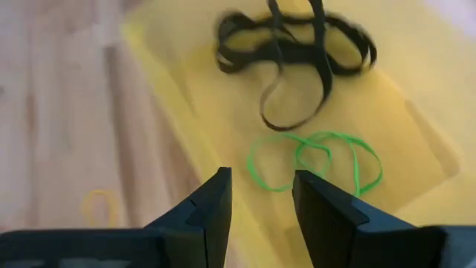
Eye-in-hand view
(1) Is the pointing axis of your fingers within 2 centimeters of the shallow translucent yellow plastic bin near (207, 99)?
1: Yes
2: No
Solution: 2
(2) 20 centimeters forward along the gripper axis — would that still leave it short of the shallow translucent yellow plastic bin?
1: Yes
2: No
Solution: 2
